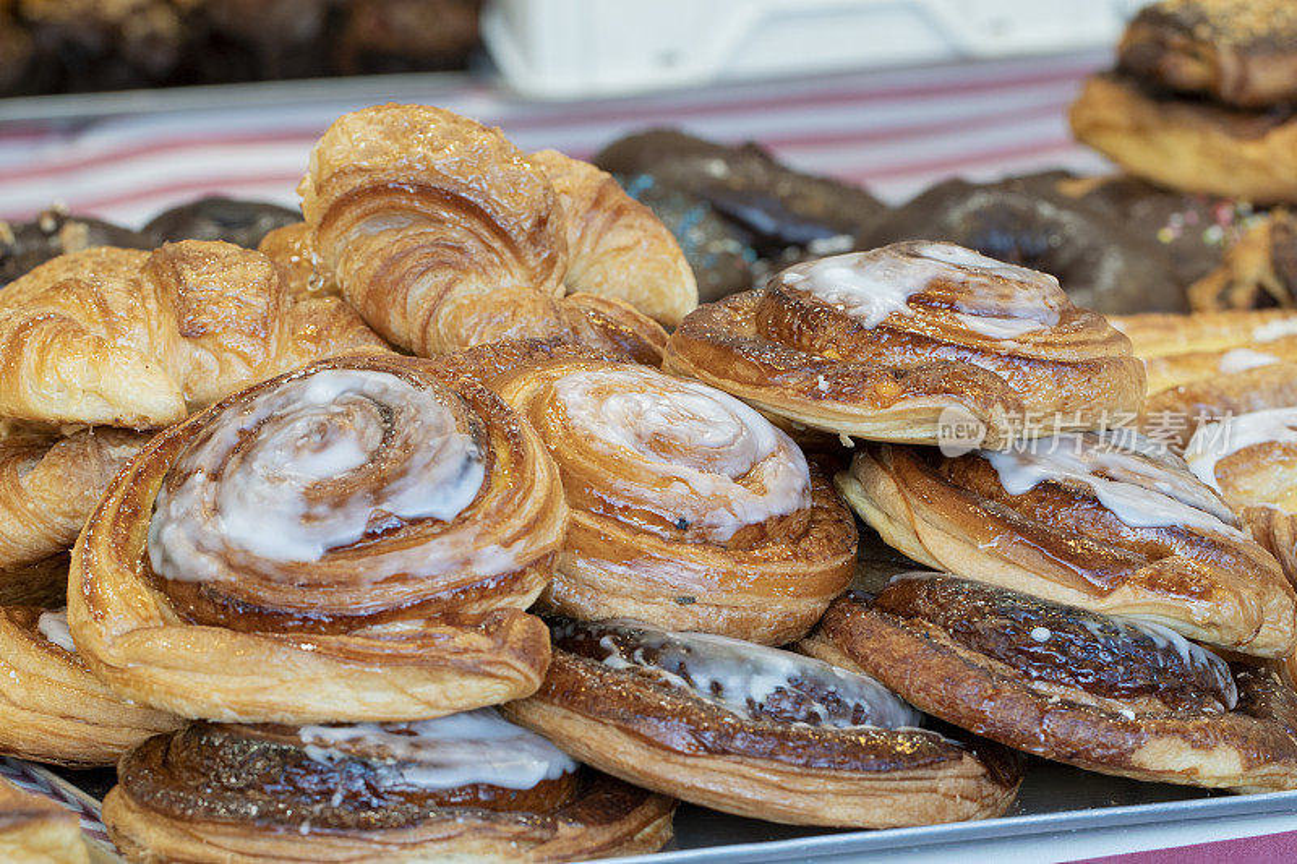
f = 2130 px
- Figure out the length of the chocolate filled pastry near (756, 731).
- roughly 11.1 cm
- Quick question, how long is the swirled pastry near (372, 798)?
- roughly 11.9 cm
